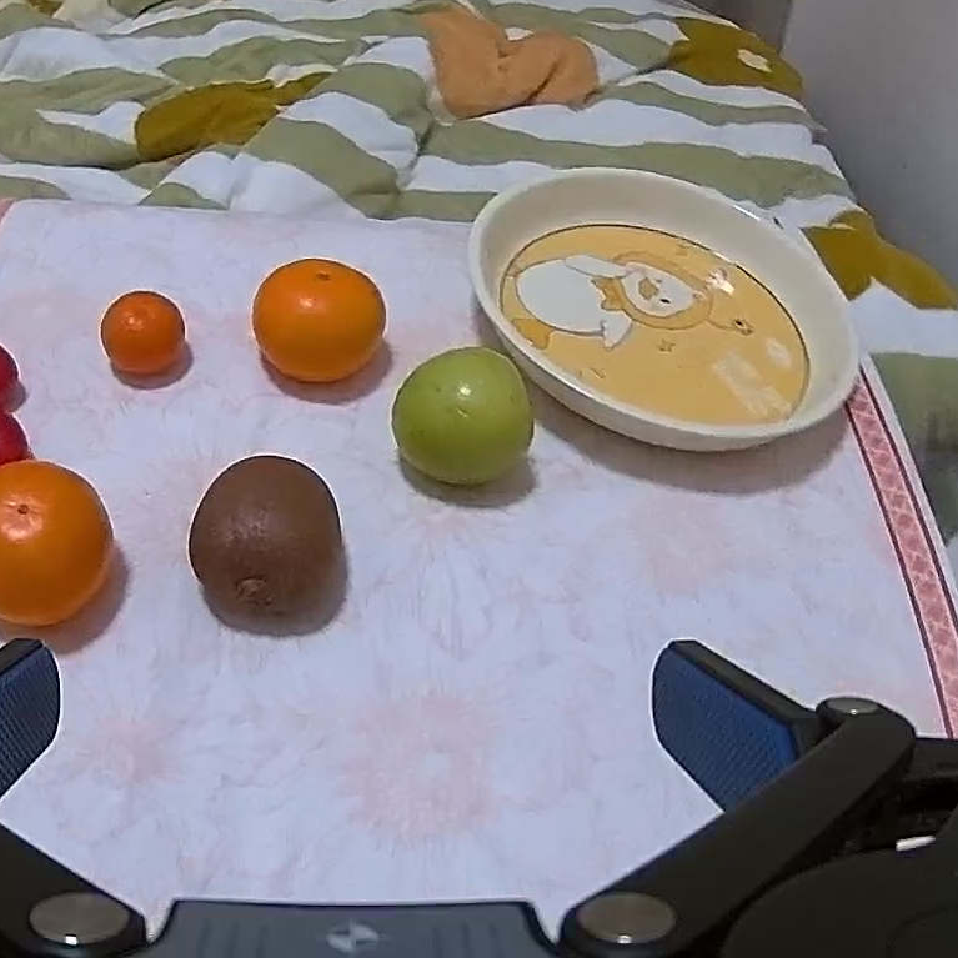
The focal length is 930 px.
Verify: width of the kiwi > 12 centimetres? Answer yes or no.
No
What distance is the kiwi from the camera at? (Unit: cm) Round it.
31 centimetres
